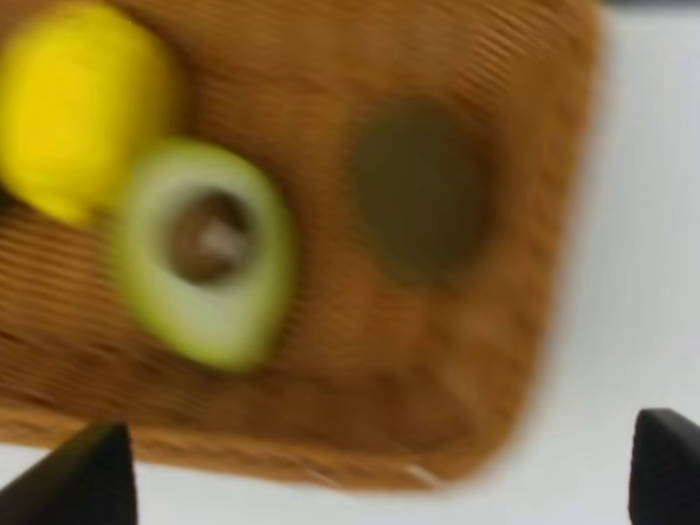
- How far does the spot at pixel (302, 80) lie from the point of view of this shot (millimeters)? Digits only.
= 313
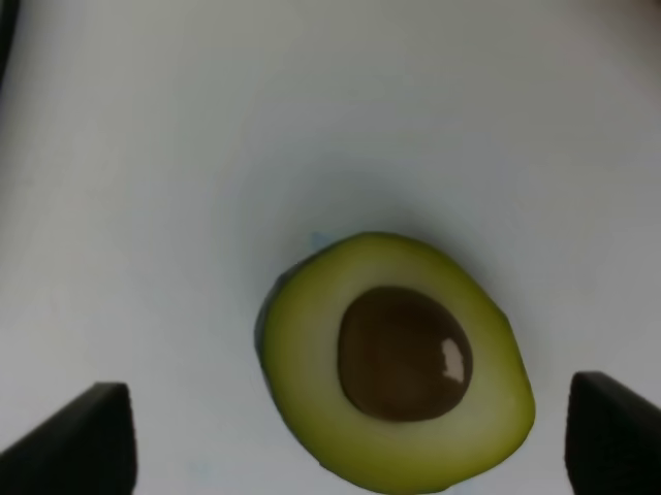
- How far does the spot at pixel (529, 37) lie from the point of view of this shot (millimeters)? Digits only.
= 187
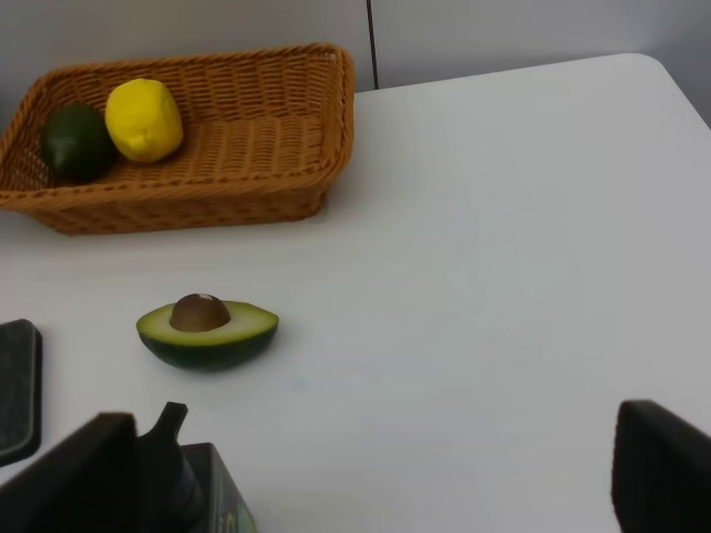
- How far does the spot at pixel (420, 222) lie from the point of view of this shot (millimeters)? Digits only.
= 539
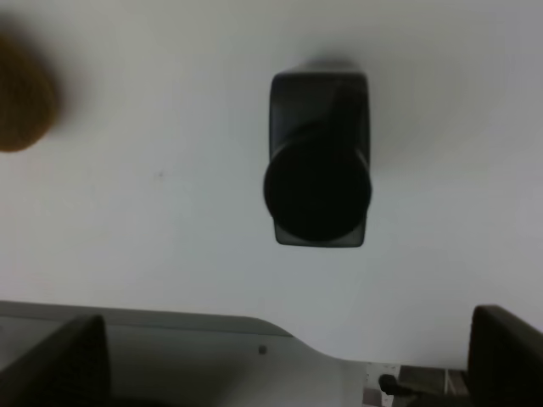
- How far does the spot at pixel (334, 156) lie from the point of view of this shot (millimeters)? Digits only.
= 149
